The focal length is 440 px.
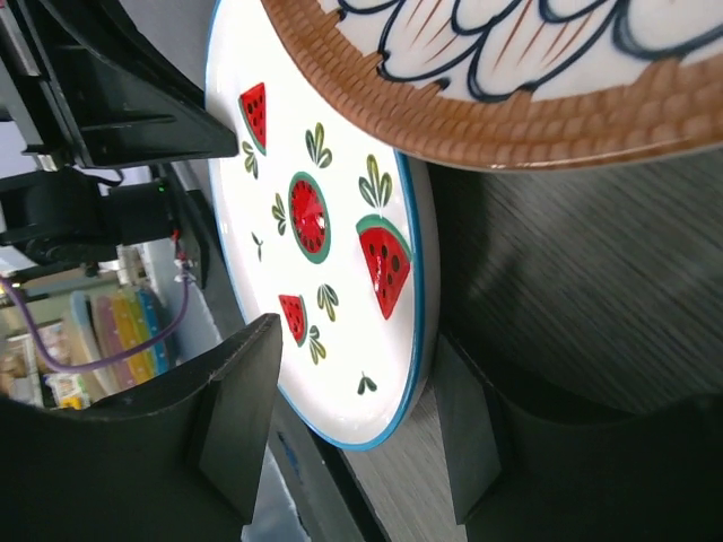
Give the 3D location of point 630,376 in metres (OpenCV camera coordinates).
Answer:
(0.061, 0.024, 0.101)

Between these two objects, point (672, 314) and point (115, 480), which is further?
point (672, 314)

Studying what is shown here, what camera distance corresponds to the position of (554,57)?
0.247 feet

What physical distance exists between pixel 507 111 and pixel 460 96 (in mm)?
12

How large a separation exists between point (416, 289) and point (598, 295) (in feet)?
0.15

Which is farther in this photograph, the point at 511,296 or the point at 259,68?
the point at 259,68

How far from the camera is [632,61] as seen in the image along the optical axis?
0.07 metres

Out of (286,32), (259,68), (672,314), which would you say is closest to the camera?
(672,314)

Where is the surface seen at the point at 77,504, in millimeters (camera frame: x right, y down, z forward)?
(-33, 27, 51)

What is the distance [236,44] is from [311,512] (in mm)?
319

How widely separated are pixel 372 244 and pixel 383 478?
0.415ft

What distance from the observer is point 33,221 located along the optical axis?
0.38 meters

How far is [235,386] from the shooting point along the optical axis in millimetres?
97

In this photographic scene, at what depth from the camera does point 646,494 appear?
0.04 meters

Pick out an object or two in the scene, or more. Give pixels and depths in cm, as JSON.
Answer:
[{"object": "petal plate", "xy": [475, 102], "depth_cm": 8.4}]

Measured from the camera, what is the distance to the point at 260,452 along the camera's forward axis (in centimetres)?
12.1

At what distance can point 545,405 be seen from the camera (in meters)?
0.07

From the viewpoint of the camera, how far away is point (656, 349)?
9.4cm
